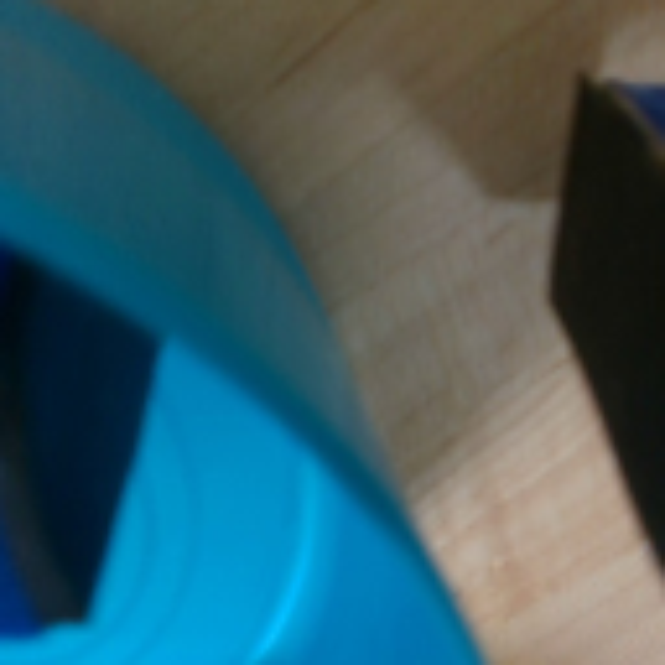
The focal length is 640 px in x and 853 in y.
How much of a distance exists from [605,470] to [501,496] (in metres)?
0.018

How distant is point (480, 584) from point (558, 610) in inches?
0.69

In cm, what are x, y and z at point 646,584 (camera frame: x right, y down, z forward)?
(6.0, 3.6, 12.4)

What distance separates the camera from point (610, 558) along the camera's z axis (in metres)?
0.121

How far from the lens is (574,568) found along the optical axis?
121mm

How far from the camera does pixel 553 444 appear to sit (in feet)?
0.358

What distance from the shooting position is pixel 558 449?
0.110 meters

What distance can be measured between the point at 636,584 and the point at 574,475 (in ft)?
0.088

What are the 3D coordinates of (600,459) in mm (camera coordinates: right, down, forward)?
(46, 17, 111)

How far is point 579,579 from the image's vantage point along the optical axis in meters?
0.122

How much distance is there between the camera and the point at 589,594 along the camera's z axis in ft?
0.406

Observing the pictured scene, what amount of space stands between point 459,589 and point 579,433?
0.104 ft

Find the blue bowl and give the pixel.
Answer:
[184, 496]

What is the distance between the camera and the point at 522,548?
0.118 metres

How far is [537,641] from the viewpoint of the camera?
0.419 feet
